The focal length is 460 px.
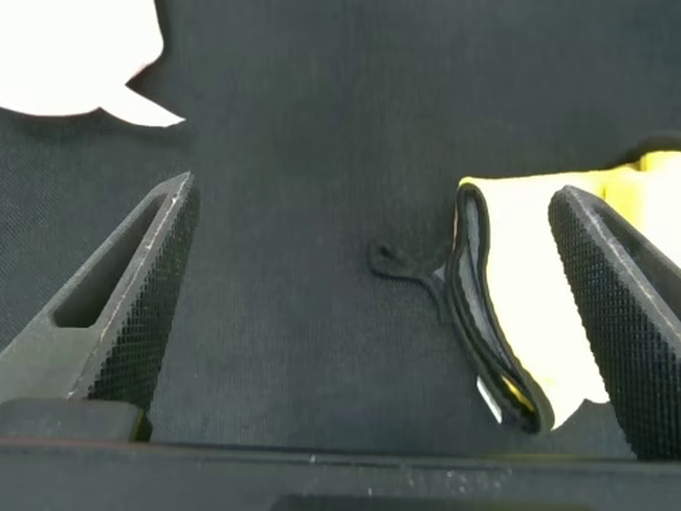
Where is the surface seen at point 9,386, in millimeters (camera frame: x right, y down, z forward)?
(-47, 19, 63)

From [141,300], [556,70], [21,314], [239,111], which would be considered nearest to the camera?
[141,300]

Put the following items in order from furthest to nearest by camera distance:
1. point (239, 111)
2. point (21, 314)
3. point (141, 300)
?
point (239, 111) → point (21, 314) → point (141, 300)

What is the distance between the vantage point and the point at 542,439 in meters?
0.27

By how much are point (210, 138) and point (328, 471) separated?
0.26 meters

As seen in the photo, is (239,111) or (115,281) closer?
(115,281)

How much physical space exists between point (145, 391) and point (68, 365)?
21 mm

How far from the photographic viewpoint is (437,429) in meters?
0.26

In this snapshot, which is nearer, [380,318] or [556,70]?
[380,318]

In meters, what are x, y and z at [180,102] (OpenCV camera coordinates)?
(-0.100, -0.095, 0.281)

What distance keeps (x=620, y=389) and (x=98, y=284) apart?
10.1cm

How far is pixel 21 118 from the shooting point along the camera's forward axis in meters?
0.26

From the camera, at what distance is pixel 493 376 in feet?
0.88

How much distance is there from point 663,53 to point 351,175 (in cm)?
27.3

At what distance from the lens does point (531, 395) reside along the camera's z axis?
25.8 cm

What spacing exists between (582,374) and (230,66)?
0.28m

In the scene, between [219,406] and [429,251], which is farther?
[429,251]

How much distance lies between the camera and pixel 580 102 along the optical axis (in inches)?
13.29

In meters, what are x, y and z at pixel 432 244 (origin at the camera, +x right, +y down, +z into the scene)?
(0.057, -0.007, 0.290)

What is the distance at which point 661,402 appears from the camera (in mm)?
78

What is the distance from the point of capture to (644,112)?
13.58 inches

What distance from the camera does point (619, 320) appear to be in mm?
89

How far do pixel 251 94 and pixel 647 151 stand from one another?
281 millimetres
